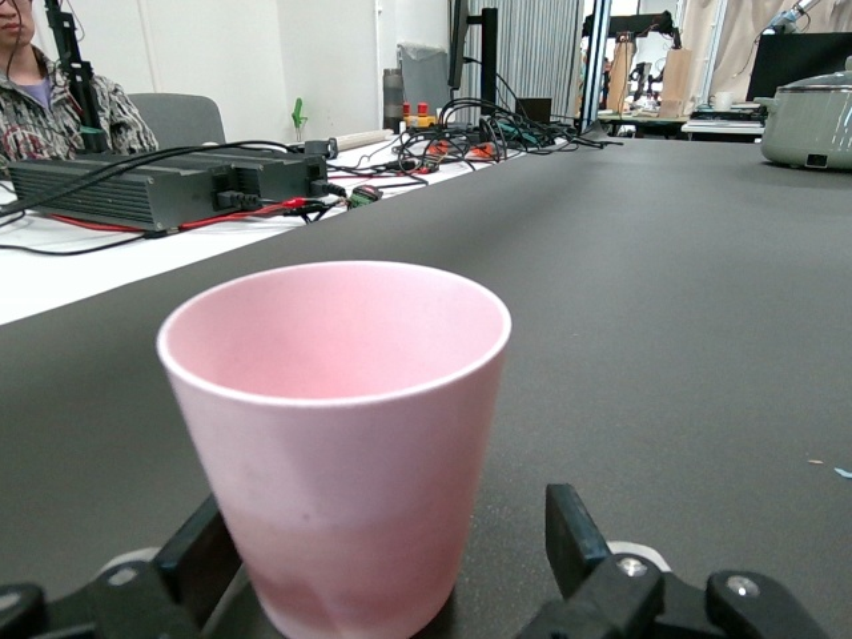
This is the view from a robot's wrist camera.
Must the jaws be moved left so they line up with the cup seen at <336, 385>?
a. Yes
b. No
a. Yes
